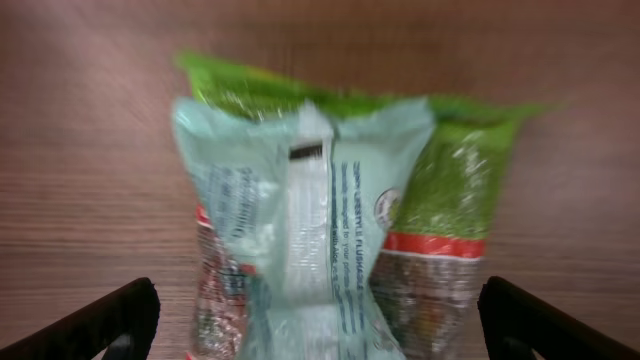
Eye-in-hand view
If a laser dot intended for the green plastic packet seen at (425,270) fell on the pale mint wipes packet seen at (301,174), would the dot be off to the left or right of where it should be? Format: JSON
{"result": "left"}
For the quickest grab of the green plastic packet seen at (425,270), should the gripper parked at the right or left edge of the picture be used? Format: JSON
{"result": "right"}
Which has less clearance from the photo's top edge, the pale mint wipes packet seen at (301,174) or the green plastic packet seen at (425,270)? Format: JSON
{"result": "the pale mint wipes packet"}
